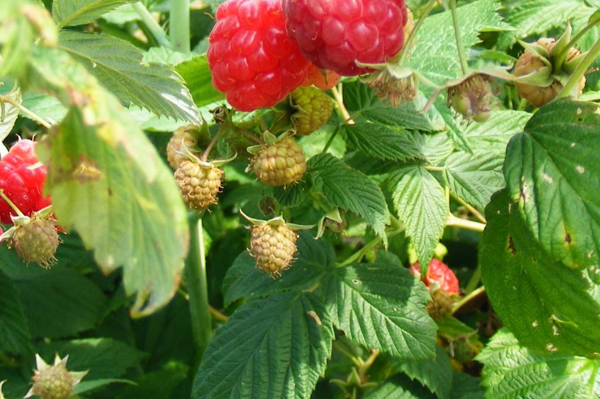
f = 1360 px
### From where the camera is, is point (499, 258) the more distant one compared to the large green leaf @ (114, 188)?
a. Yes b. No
a

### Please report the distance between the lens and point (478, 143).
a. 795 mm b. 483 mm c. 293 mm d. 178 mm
c

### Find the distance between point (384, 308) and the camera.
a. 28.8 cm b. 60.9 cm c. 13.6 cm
a

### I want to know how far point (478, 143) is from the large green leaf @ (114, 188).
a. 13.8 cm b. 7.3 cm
a

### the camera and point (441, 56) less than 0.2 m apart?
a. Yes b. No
b

